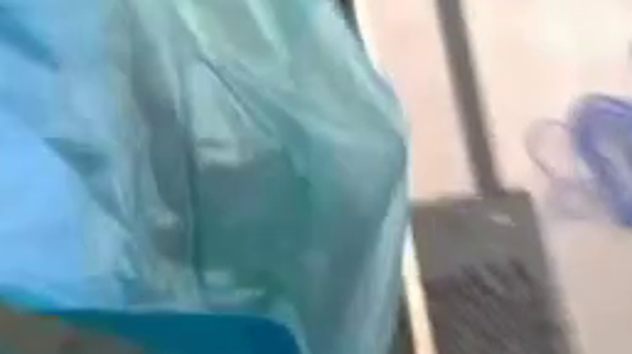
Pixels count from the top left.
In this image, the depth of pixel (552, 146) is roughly 1.8 metres.
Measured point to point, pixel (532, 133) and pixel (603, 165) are 0.2 metres apart.
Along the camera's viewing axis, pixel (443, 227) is 0.8 metres out.
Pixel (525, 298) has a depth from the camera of 0.8 metres.
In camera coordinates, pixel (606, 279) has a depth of 1.8 metres.
